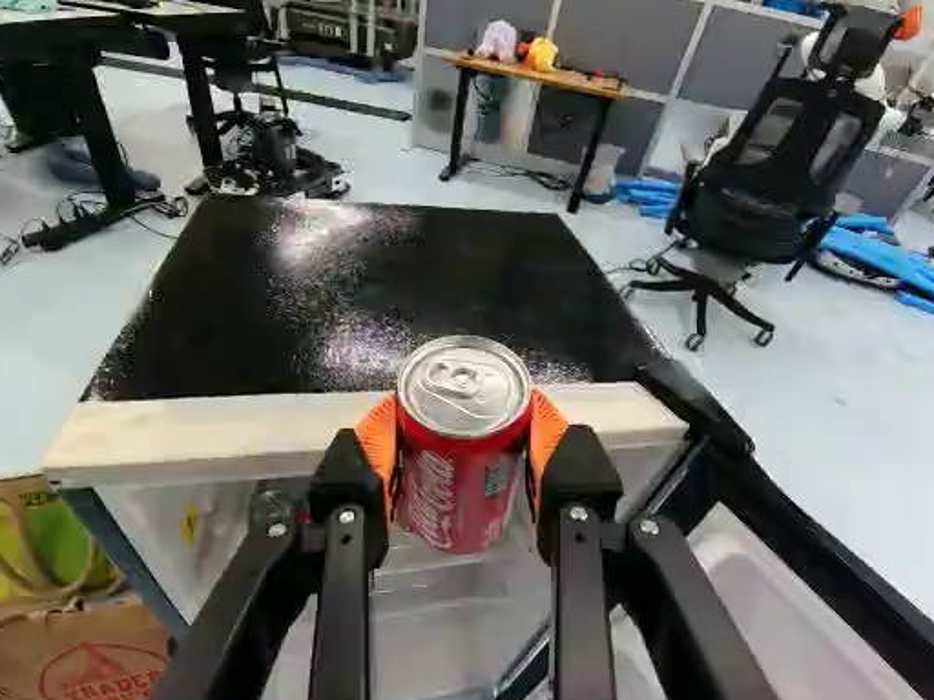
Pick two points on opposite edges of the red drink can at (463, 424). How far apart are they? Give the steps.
Real size ~ 11.1 cm
Endpoints: (463, 336), (463, 551)
Apparent size = 551 - 336 = 215 px
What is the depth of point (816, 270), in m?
2.644
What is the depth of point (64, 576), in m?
0.828
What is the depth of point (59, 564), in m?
0.820
